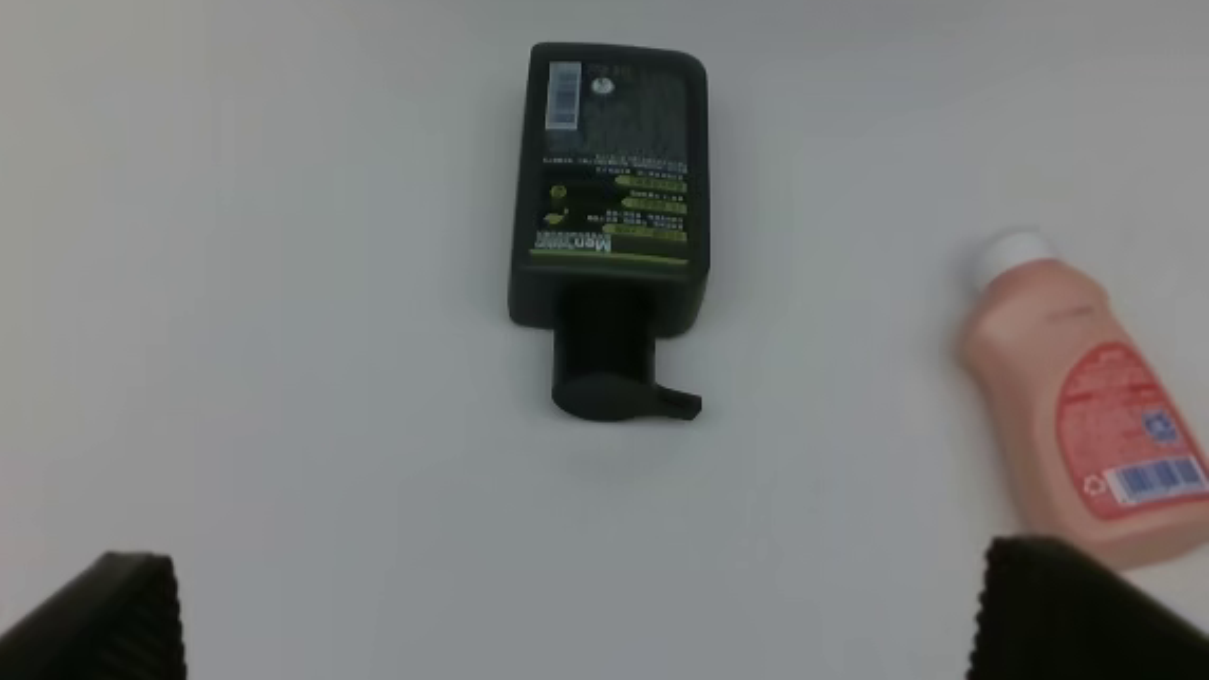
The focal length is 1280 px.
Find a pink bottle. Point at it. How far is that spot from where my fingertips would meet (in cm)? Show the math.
Where the fingertips would meet: at (578, 587), depth ≈ 12.4 cm
Pink bottle: at (1108, 467), depth ≈ 37.3 cm
Ahead = object depth − fingertip depth = 37.3 − 12.4 = 24.9 cm
Right of the fingertips ≈ 15.9 cm
Down from the fingertips ≈ 2.5 cm
Distance = √(ahead² + right² + down²) = √(24.9² + 15.9² + 2.5²) = 29.6 cm
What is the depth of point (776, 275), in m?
0.45
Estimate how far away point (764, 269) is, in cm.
44.8
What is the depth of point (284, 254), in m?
0.44
